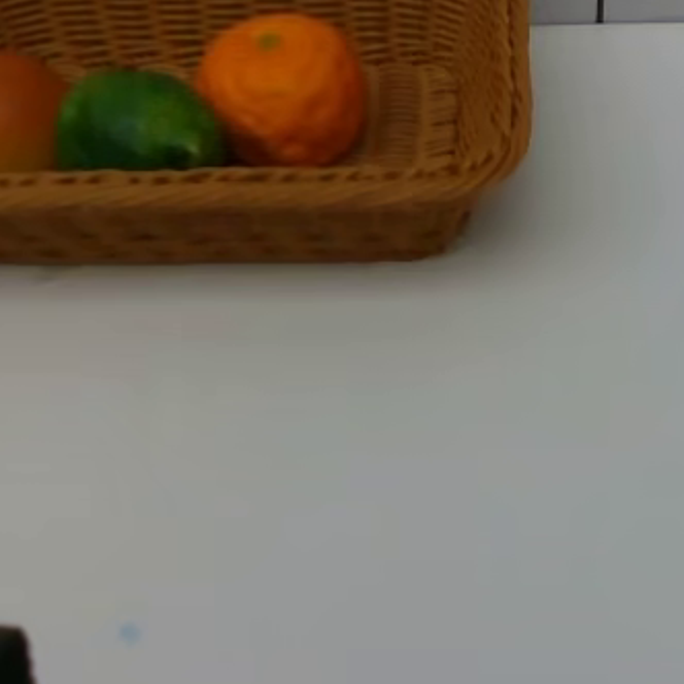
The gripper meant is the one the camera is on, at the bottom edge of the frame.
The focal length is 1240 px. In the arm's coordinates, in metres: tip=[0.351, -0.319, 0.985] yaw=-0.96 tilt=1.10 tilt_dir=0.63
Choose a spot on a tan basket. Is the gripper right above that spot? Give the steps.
Tan basket: pixel (188, 209)
Spot straight below the gripper: below the picture
Offset right in the picture ≈ -0.127 m
Offset up in the picture ≈ 0.314 m
Picture right, in the arm's axes = (cos(yaw), sin(yaw)) = (cos(-0.96), sin(-0.96)) = (0.574, -0.819)
Picture up, in the arm's axes = (-sin(yaw), cos(yaw)) = (0.819, 0.574)
Move = offset right * picture right + offset up * picture up = -0.127 * (0.574, -0.819) + 0.314 * (0.819, 0.574) = (0.184, 0.284) m
New position = tip + move = (0.351, -0.319) + (0.184, 0.284) = (0.535, -0.035) m
Length of the move = sqrt(0.184^2 + 0.284^2) = 0.338 m
Lined up (within 0.02 m)? 0.338 >= 0.02, so no
